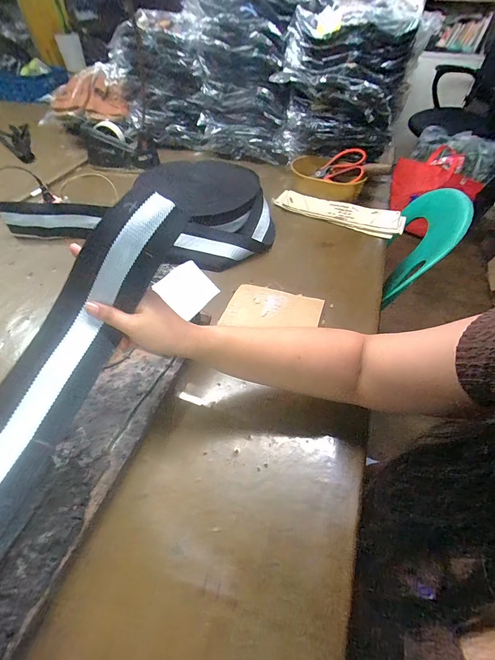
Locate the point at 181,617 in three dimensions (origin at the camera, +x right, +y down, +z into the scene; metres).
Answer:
(-0.063, 0.271, 0.298)

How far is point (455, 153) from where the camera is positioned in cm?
178.9

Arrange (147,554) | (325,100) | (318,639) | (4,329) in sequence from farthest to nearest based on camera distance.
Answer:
1. (325,100)
2. (4,329)
3. (147,554)
4. (318,639)

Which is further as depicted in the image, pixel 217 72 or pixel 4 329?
pixel 217 72

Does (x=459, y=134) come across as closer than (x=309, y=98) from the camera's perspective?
No

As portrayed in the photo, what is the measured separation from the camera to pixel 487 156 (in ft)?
5.767

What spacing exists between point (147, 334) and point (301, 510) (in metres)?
0.264

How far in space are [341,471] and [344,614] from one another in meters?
0.129

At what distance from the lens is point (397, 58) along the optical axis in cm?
67.9

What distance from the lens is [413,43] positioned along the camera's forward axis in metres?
0.667

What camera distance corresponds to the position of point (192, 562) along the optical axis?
1.061 ft

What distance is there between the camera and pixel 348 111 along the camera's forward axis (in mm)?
753

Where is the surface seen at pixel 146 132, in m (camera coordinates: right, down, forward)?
(-0.336, -0.656, 1.047)

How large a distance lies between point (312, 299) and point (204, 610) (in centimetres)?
45.3

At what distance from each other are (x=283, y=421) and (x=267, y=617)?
19.7cm

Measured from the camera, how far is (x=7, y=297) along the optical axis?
23.14 inches

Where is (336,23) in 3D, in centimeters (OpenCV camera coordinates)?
(21.0, -72.2, 74.3)

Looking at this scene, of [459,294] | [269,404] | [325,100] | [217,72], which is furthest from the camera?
[459,294]

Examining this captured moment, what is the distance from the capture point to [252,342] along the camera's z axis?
368 mm

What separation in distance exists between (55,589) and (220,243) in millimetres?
551

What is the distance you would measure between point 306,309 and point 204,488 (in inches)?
13.18

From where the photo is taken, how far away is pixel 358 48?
2.272 ft

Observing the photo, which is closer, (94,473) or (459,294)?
(94,473)
